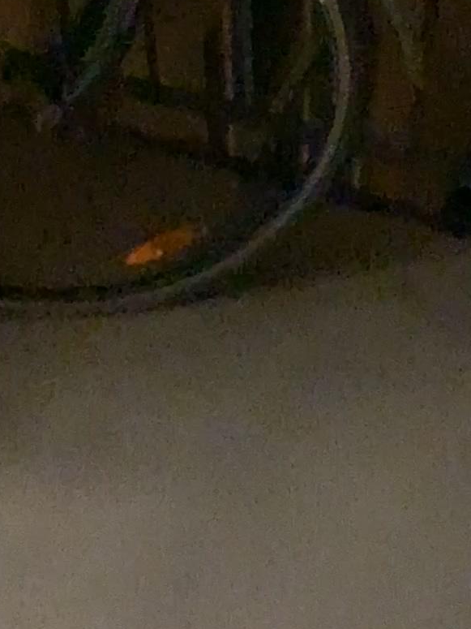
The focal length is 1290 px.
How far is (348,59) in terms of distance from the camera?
1.37 m

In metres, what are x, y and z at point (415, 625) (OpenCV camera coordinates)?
(0.18, 0.32, 1.32)

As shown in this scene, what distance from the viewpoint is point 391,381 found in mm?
1535

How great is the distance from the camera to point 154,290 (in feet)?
5.36

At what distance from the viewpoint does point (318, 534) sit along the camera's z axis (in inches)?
55.0

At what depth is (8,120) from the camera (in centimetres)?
186

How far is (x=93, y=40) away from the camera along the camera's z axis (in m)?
1.33

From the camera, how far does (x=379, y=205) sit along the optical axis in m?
1.73

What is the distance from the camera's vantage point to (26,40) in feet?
6.15

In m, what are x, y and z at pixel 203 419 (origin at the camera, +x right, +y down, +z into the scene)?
(-0.04, 0.12, 1.51)

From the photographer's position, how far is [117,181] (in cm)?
178
